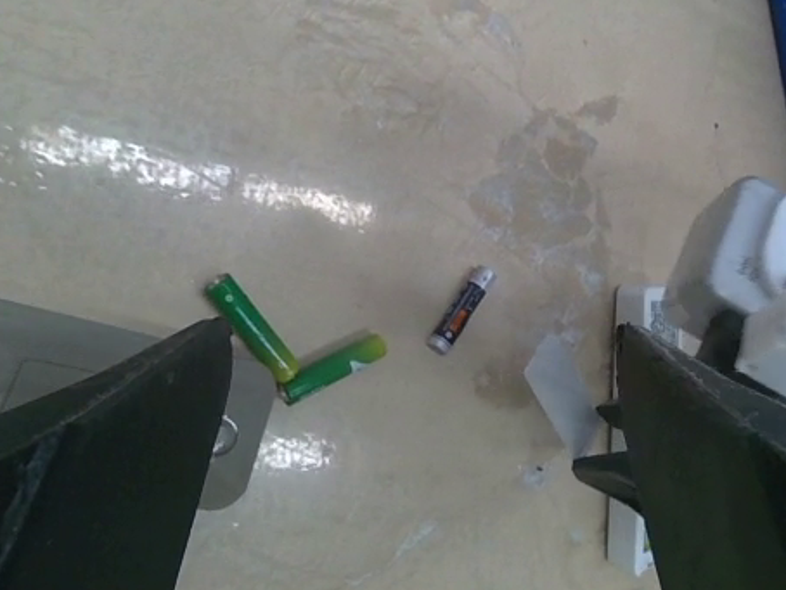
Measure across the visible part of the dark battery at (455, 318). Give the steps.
Physical span ≈ 4.2 cm
Endpoints: (435, 350), (487, 269)
Span in the image = √((487 - 435)² + (350 - 269)²) = 96 px
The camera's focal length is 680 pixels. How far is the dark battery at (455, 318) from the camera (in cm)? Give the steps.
Depth = focal length · physical span / span in the image = 680 · 4.2 / 96 = 29.8 cm
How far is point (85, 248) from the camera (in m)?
0.207
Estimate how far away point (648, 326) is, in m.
0.346
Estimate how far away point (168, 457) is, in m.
0.114
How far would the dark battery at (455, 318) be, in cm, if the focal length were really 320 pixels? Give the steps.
Depth = focal length · physical span / span in the image = 320 · 4.2 / 96 = 14.0 cm
